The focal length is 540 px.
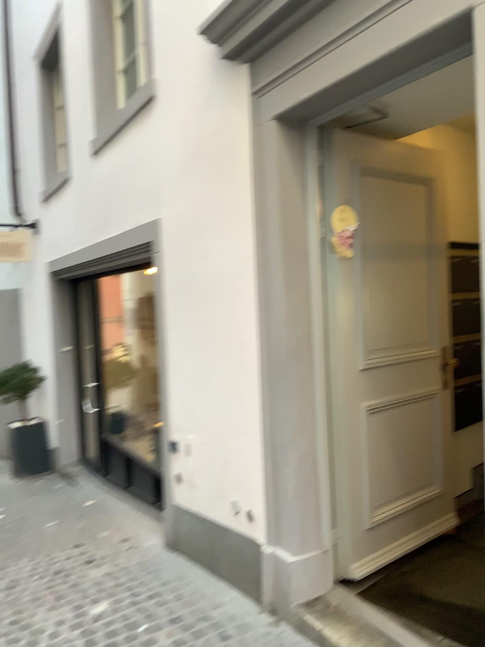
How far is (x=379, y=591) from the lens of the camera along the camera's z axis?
2.68m

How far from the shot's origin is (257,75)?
8.53 feet

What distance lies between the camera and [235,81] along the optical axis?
2.76 metres

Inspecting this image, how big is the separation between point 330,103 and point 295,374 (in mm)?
1230

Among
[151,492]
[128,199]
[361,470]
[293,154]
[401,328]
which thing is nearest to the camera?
[293,154]

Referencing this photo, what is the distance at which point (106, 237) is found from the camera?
4586mm

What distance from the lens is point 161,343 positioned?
3705mm

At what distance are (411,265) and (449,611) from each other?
175 cm

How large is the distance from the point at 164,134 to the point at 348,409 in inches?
82.9

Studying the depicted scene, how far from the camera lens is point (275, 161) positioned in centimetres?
254

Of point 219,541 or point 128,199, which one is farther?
point 128,199

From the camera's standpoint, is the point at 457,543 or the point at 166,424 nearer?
the point at 457,543

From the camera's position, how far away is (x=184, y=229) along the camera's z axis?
10.9 feet

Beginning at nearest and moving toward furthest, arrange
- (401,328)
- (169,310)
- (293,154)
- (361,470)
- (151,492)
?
(293,154), (361,470), (401,328), (169,310), (151,492)

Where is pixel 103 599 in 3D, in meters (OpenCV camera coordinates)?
(-0.77, 1.58, 3.01)

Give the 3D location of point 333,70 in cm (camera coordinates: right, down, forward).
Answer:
(37, -98, 214)

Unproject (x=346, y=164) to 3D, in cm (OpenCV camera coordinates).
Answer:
(53, -77, 273)

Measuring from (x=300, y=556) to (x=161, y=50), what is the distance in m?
3.09

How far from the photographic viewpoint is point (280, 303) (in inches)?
101

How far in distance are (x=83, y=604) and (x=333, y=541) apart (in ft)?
4.74

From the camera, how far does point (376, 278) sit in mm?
2861

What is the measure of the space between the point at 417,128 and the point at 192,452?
2.33 metres

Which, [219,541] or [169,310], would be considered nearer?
[219,541]
